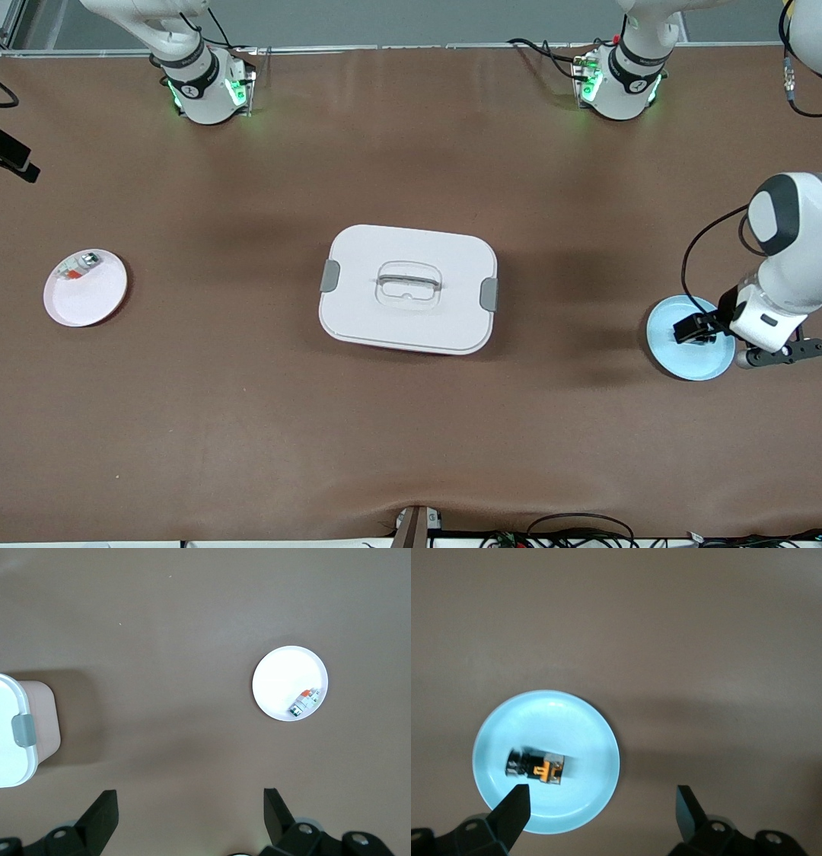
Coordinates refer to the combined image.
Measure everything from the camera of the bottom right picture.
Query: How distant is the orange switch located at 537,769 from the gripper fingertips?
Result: around 6.3 in
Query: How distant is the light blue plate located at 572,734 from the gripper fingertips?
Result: around 6.8 in
